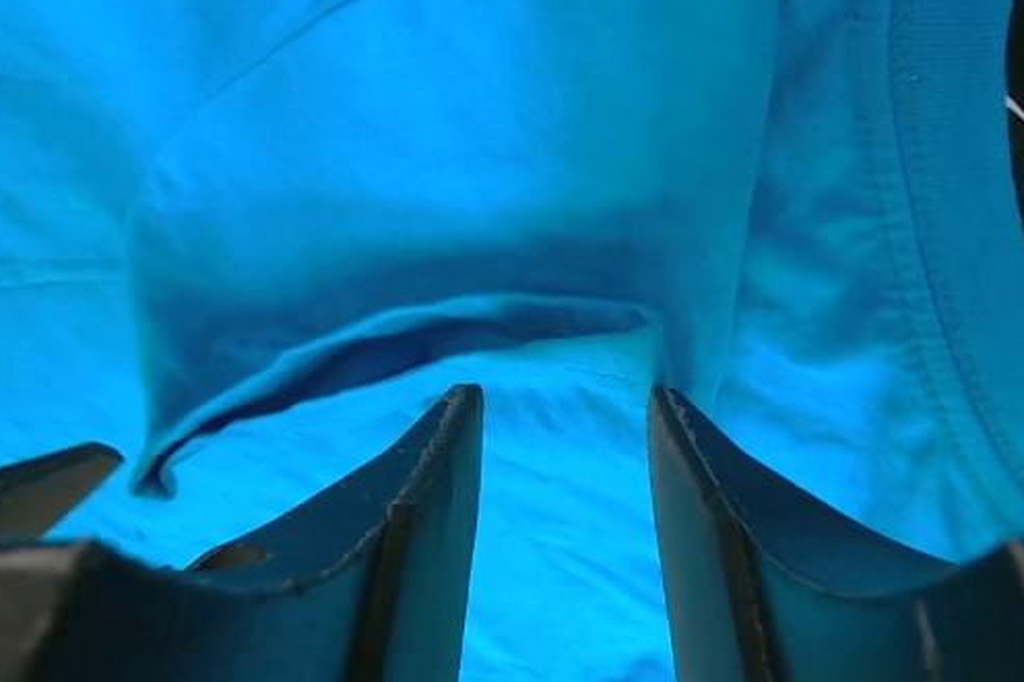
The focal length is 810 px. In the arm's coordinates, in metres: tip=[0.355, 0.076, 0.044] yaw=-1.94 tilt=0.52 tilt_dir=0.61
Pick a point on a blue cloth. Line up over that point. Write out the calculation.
Blue cloth: at (331, 108)
Going straight down, the gripper lands at: (617, 327)
Offset right in the image ≈ -0.064 m
Offset up in the image ≈ 0.040 m
Image right, in the arm's axes = (cos(yaw), sin(yaw)) = (cos(-1.94), sin(-1.94)) = (-0.361, -0.933)
Image up, in the arm's axes = (-sin(yaw), cos(yaw)) = (0.933, -0.361)
Move = offset right · image right + offset up · image up = -0.064 · (-0.361, -0.933) + 0.040 · (0.933, -0.361) = (0.060, 0.045) m
New position = tip + move = (0.355, 0.076) + (0.060, 0.045) = (0.415, 0.121) m
Distance to move = √(0.060² + 0.045²) = 0.075 m
Lined up already (within 0.02 m)? 0.075 ≥ 0.02, so no
